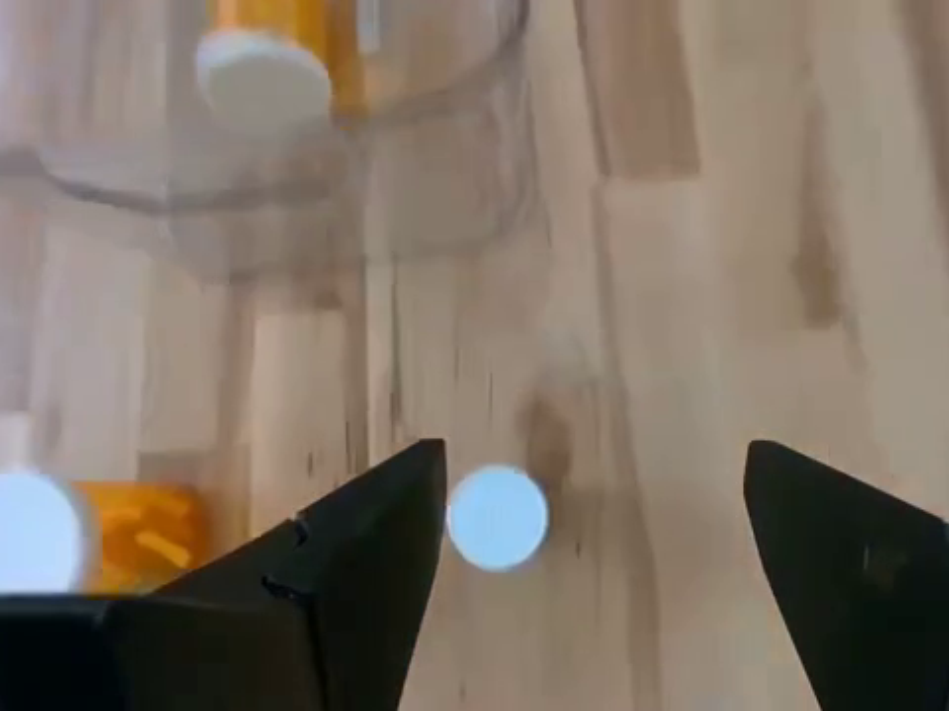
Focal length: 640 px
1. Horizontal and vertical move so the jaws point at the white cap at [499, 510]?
2.4cm to the left, then 3.9cm down
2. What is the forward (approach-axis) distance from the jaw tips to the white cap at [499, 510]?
4.8cm
